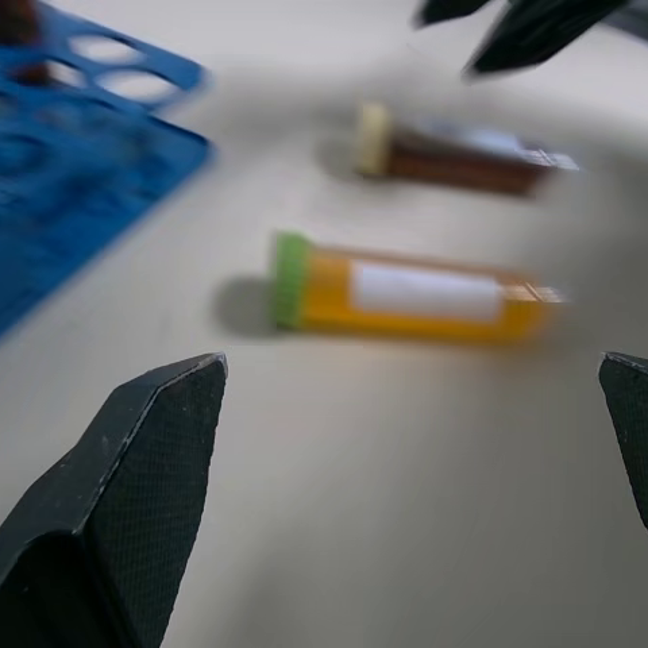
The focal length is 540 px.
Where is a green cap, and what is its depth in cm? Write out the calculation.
Location: (292, 246)
Edge pixels: (288, 327), (293, 234)
Apparent span = sqrt((293 - 288)^2 + (327 - 234)^2) = 93 px
Actual span: about 3.4 cm
Depth = focal length * actual span / apparent span = 540 * 3.4 / 93 = 19.7 cm
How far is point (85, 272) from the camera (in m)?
0.21
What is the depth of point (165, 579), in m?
0.07
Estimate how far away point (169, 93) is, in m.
0.22
